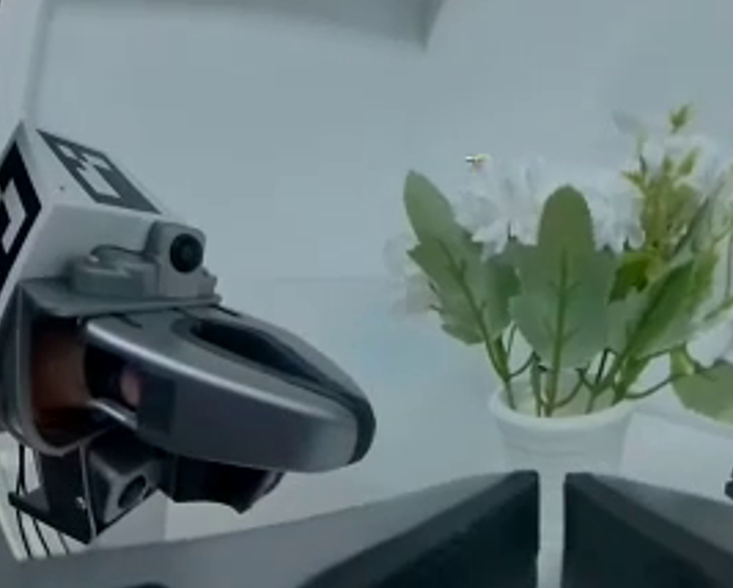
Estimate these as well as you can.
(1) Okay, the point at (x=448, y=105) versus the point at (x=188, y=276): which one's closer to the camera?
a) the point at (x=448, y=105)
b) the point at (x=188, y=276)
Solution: b) the point at (x=188, y=276)
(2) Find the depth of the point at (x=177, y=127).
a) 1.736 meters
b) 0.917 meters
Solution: b) 0.917 meters
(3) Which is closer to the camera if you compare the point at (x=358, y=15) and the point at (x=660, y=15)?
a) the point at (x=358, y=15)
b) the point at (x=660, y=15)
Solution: b) the point at (x=660, y=15)
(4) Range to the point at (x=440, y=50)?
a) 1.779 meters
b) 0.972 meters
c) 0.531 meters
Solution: b) 0.972 meters
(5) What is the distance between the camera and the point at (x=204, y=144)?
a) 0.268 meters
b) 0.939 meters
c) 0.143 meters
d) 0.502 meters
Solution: b) 0.939 meters
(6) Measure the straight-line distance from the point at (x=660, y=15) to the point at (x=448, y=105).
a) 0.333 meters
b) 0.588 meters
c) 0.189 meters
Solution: b) 0.588 meters
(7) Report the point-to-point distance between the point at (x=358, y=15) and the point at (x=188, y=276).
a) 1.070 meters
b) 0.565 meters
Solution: a) 1.070 meters
